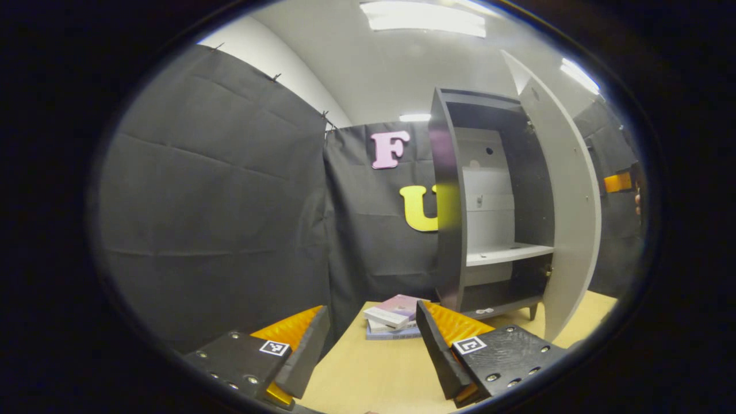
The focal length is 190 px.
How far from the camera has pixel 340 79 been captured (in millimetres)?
2107

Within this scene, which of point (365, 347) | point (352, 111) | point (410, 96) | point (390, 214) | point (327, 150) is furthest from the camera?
point (352, 111)

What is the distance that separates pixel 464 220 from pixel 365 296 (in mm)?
851

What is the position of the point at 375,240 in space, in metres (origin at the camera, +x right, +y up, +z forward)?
(0.046, -0.224, 1.101)

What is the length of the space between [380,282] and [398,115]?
10.721ft

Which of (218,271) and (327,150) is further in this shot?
(327,150)

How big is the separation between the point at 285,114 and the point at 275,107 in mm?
100

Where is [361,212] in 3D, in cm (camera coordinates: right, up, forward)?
(-4.4, -3.1, 117.5)

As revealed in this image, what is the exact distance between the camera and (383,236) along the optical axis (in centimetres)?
110.2

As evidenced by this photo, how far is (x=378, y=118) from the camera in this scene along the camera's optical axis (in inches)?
126.12

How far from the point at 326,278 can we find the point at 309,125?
122.0cm

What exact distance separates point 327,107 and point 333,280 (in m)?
2.529

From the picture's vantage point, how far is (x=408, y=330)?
50.8cm

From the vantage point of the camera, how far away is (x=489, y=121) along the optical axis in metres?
0.605

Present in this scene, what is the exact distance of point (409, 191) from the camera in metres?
1.166

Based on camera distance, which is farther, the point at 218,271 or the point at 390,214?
the point at 390,214

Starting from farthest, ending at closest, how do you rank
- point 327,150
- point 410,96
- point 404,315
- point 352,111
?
1. point 352,111
2. point 410,96
3. point 327,150
4. point 404,315

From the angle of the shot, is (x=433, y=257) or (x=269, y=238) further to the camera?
(x=433, y=257)

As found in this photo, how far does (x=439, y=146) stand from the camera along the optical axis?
655 mm

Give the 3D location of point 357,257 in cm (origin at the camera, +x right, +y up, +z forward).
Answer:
(-6.3, -34.1, 108.7)

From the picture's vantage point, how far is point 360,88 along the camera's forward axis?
7.628ft

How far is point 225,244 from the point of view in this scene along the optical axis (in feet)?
1.729

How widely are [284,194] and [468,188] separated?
901mm
